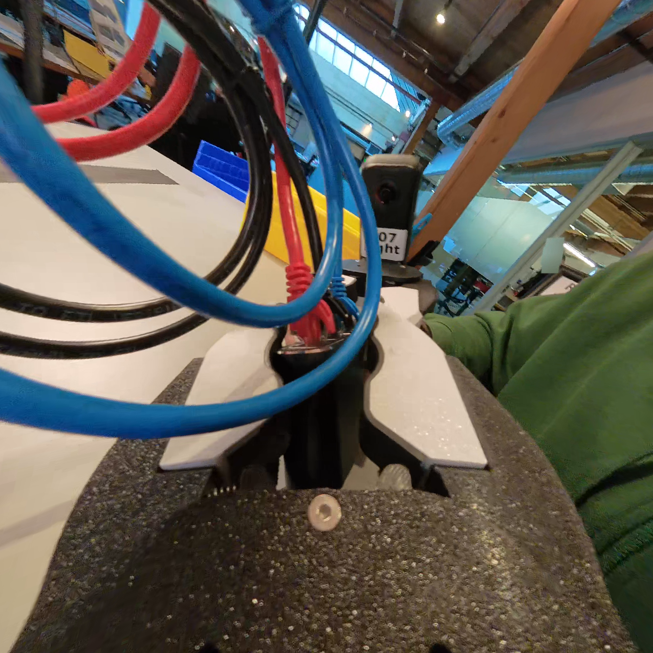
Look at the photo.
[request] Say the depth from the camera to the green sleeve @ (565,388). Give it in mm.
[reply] 262 mm
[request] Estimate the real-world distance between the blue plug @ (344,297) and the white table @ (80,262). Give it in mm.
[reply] 244 mm
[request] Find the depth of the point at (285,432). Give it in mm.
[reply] 78 mm
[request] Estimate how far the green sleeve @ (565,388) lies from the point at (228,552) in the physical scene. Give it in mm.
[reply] 328 mm
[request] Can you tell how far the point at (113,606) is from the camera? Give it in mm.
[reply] 39 mm
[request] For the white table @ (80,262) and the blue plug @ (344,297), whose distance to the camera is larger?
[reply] the white table
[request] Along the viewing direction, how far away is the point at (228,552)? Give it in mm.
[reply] 45 mm
